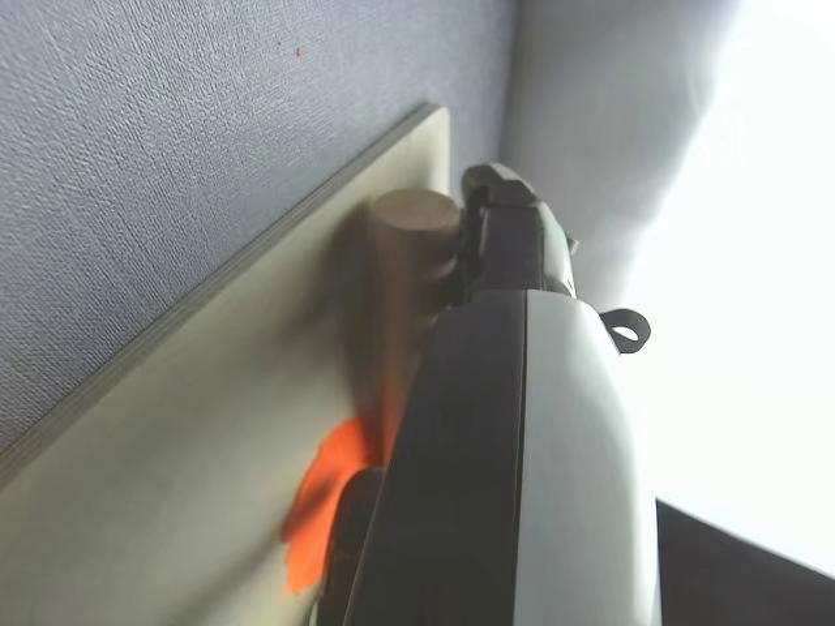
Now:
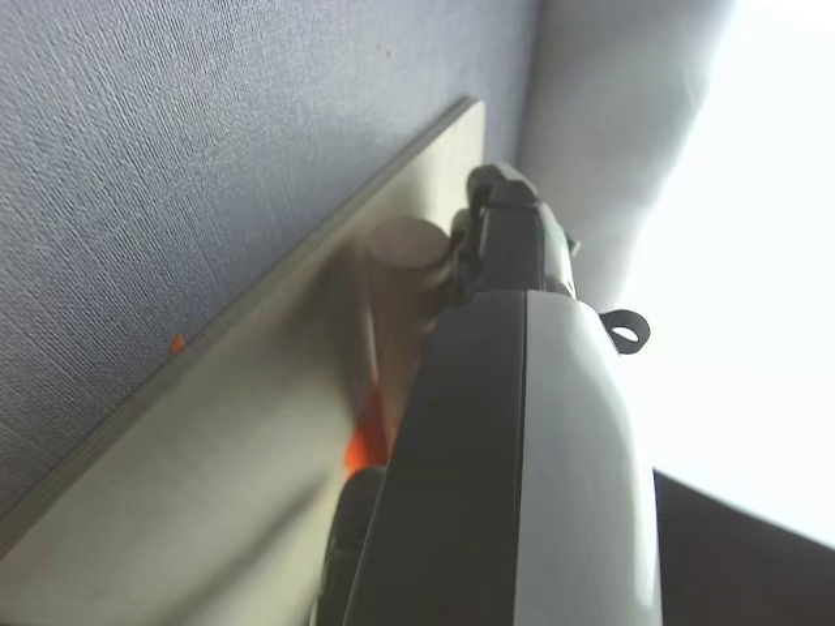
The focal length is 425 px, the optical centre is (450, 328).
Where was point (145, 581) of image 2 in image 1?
out of view
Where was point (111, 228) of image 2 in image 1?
out of view
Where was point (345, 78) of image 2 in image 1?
[227, 90]
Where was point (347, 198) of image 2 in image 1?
[252, 240]
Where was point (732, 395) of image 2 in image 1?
[730, 421]
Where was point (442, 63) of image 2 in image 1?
[387, 63]
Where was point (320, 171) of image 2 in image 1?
[200, 213]
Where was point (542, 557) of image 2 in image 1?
on the gripper
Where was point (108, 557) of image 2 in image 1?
out of view
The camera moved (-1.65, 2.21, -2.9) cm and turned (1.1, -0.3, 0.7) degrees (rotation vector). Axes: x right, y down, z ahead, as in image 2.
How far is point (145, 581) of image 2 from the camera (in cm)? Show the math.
In image 1: out of view, so can't triangulate
Depth ≈ 10.4 cm
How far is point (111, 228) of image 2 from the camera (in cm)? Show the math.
In image 1: out of view, so can't triangulate
Depth ≈ 7.4 cm
